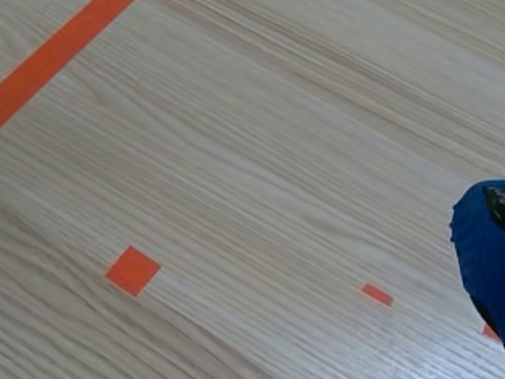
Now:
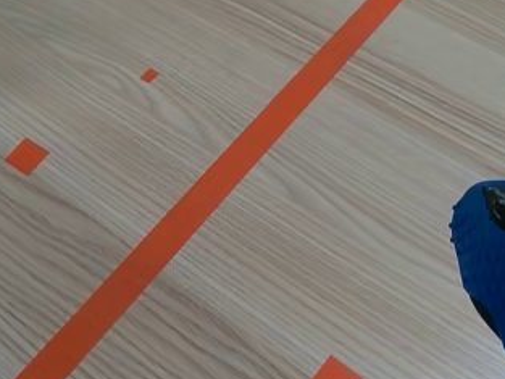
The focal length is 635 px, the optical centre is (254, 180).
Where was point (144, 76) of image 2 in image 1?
out of view
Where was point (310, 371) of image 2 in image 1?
[108, 262]
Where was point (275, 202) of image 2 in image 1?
[79, 104]
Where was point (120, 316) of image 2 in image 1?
out of view
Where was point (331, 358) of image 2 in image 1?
[130, 249]
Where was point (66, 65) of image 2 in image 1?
out of view
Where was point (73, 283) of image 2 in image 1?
out of view
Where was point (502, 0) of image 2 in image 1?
out of view
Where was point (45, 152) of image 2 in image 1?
out of view
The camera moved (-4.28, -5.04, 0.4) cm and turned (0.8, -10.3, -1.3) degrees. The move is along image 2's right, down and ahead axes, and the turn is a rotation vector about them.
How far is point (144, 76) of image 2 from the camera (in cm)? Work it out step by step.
Match in image 1: out of view, so can't triangulate
Estimated depth ≈ 40.1 cm
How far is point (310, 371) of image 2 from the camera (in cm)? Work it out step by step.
Match in image 1: (108, 262)
Lens distortion: small
Corrected for the turn = (108, 262) rotated by (-0.8, 10.3, 1.3) degrees = (223, 267)
Shift in y = 267 − 371 = -104 px
Pixels from centre = 267 − 180 = 87 px
Depth = (focal length × move down − pixels from centre × move ahead) / shift = (635 × (-5.04) − 87 × 0.4) / (-104) = (-3200.4 − 34.8) / (-104) = -3235.2 / (-104) = 31.1 cm
